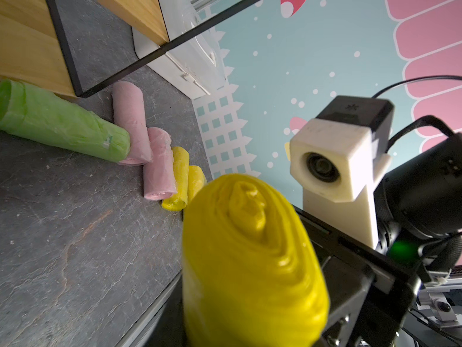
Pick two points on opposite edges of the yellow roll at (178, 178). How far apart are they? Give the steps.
Real size ≈ 13.3 cm
Edges: (173, 211), (184, 149)
Size in the image = √((184 - 173)² + (211 - 149)²) = 63 px
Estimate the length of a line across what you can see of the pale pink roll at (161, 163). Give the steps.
Real size ≈ 4.8 cm
Edges: (146, 164), (173, 163)
Size in the image = √((173 - 146)² + (164 - 163)²) = 27 px
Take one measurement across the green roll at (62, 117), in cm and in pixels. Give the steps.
Real size ≈ 5.2 cm
Edges: (54, 146), (67, 101)
Size in the image = √((67 - 54)² + (146 - 101)²) = 47 px
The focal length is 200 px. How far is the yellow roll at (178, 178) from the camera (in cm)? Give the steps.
Depth = focal length · real size / size in the image = 200 · 13.3 / 63 = 42.2 cm
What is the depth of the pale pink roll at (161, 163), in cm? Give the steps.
Depth = focal length · real size / size in the image = 200 · 4.8 / 27 = 35.6 cm
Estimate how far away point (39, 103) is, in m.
0.21
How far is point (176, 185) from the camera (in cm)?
38.3
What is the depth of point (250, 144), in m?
0.70
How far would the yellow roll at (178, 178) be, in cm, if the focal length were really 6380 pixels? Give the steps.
Depth = focal length · real size / size in the image = 6380 · 13.3 / 63 = 1346.9 cm
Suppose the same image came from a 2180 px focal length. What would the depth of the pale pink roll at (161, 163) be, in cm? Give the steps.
Depth = focal length · real size / size in the image = 2180 · 4.8 / 27 = 387.6 cm
